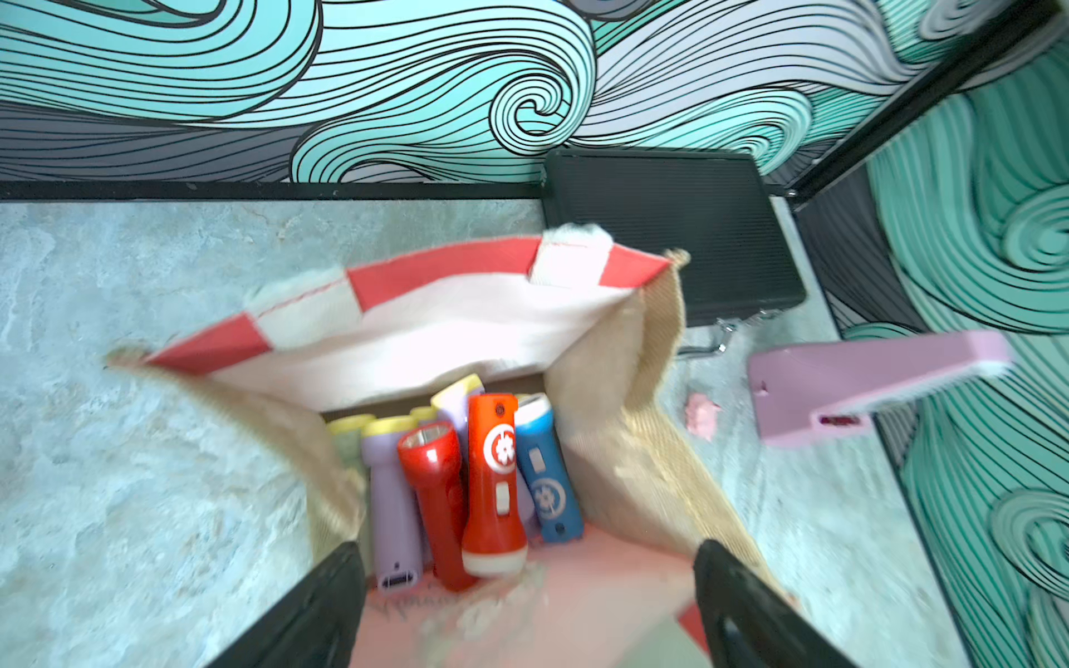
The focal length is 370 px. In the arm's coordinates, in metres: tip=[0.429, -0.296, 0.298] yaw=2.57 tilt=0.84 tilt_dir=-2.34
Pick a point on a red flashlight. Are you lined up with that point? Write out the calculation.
Red flashlight: at (434, 503)
Spot straight below the gripper: (471, 510)
Error right in the image ≈ -0.027 m
Error up in the image ≈ 0.004 m
Image right, in the arm's axes = (cos(yaw), sin(yaw)) = (cos(2.57), sin(2.57)) = (-0.841, 0.541)
Image up, in the arm's axes = (-sin(yaw), cos(yaw)) = (-0.541, -0.841)
Move = error right × image right + error up × image up = -0.027 × (-0.841, 0.541) + 0.004 × (-0.541, -0.841) = (0.021, -0.018) m
Goal = tip + move = (0.429, -0.296) + (0.021, -0.018) = (0.450, -0.314) m
Distance to move = √(0.021² + (-0.018)²) = 0.028 m
Lined up (within 0.02 m)? 0.028 ≥ 0.02, so no
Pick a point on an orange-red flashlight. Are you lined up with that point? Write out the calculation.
Orange-red flashlight: at (495, 485)
Spot straight below the gripper: (471, 510)
Error right in the image ≈ 0.016 m
Error up in the image ≈ 0.016 m
Image right, in the arm's axes = (cos(yaw), sin(yaw)) = (cos(2.57), sin(2.57)) = (-0.841, 0.541)
Image up, in the arm's axes = (-sin(yaw), cos(yaw)) = (-0.541, -0.841)
Move = error right × image right + error up × image up = 0.016 × (-0.841, 0.541) + 0.016 × (-0.541, -0.841) = (-0.022, -0.005) m
Goal = tip + move = (0.429, -0.296) + (-0.022, -0.005) = (0.407, -0.301) m
Distance to move = √((-0.022)² + (-0.005)²) = 0.023 m
Lined up (within 0.02 m)? 0.023 ≥ 0.02, so no
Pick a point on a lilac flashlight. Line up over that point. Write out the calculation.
Lilac flashlight: at (391, 509)
Spot straight below the gripper: (471, 510)
Error right in the image ≈ -0.060 m
Error up in the image ≈ -0.001 m
Image right, in the arm's axes = (cos(yaw), sin(yaw)) = (cos(2.57), sin(2.57)) = (-0.841, 0.541)
Image up, in the arm's axes = (-sin(yaw), cos(yaw)) = (-0.541, -0.841)
Move = error right × image right + error up × image up = -0.060 × (-0.841, 0.541) + (-0.001) × (-0.541, -0.841) = (0.051, -0.032) m
Goal = tip + move = (0.429, -0.296) + (0.051, -0.032) = (0.480, -0.328) m
Distance to move = √(0.051² + (-0.032)²) = 0.060 m
Lined up already (within 0.02 m)? 0.060 ≥ 0.02, so no
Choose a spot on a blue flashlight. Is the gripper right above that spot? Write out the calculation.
Blue flashlight: at (546, 492)
Spot straight below the gripper: (471, 510)
Error right in the image ≈ 0.064 m
Error up in the image ≈ 0.010 m
Image right, in the arm's axes = (cos(yaw), sin(yaw)) = (cos(2.57), sin(2.57)) = (-0.841, 0.541)
Image up, in the arm's axes = (-sin(yaw), cos(yaw)) = (-0.541, -0.841)
Move = error right × image right + error up × image up = 0.064 × (-0.841, 0.541) + 0.010 × (-0.541, -0.841) = (-0.059, 0.026) m
Goal = tip + move = (0.429, -0.296) + (-0.059, 0.026) = (0.370, -0.270) m
Distance to move = √((-0.059)² + 0.026²) = 0.064 m
Lined up (within 0.02 m)? 0.064 ≥ 0.02, so no
